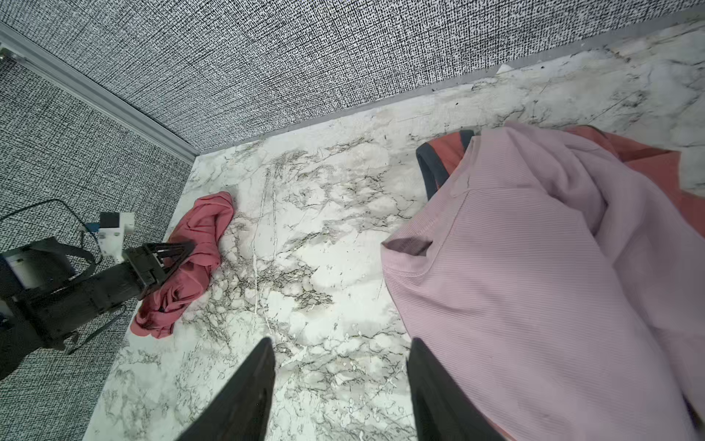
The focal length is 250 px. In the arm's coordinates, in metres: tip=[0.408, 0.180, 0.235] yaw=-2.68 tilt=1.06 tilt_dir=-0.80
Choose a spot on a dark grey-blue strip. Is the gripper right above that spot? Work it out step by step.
Dark grey-blue strip: at (430, 164)
Spot straight below the gripper: (440, 356)
Gap right in the image ≈ 0.034 m (measured in the arm's xy plane; from this camera angle, the point appears left of the landing spot)
Gap up in the image ≈ 0.210 m
Image right, in the arm's axes = (cos(yaw), sin(yaw)) = (cos(-2.68), sin(-2.68)) = (-0.895, -0.445)
Image up, in the arm's axes = (-sin(yaw), cos(yaw)) = (0.445, -0.895)
Move = gap right × image right + gap up × image up = 0.034 × (-0.895, -0.445) + 0.210 × (0.445, -0.895) = (0.063, -0.203) m
Target = tip + move = (0.408, 0.180) + (0.063, -0.203) = (0.471, -0.023) m
Length of the move = √(0.063² + (-0.203)²) = 0.213 m
Lined up (within 0.02 m)? 0.213 ≥ 0.02, so no
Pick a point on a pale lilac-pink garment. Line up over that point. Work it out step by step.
Pale lilac-pink garment: at (515, 267)
Spot straight below the gripper: (440, 356)
Gap right in the image ≈ 0.081 m
Gap up in the image ≈ 0.055 m
Image right, in the arm's axes = (cos(yaw), sin(yaw)) = (cos(-2.68), sin(-2.68)) = (-0.895, -0.445)
Image up, in the arm's axes = (-sin(yaw), cos(yaw)) = (0.445, -0.895)
Move = gap right × image right + gap up × image up = 0.081 × (-0.895, -0.445) + 0.055 × (0.445, -0.895) = (-0.048, -0.085) m
Target = tip + move = (0.408, 0.180) + (-0.048, -0.085) = (0.360, 0.095) m
Length of the move = √((-0.048)² + (-0.085)²) = 0.098 m
Lined up to begin with (within 0.02 m)? 0.098 ≥ 0.02, so no
